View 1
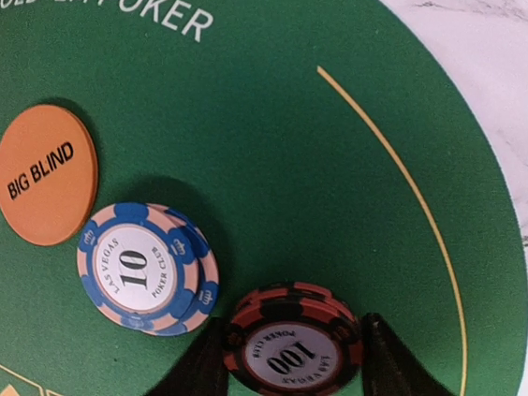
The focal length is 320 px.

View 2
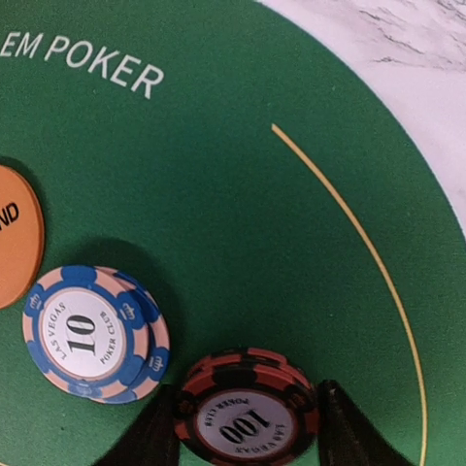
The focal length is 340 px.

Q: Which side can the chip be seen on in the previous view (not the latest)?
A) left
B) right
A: A
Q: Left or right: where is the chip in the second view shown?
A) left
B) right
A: A
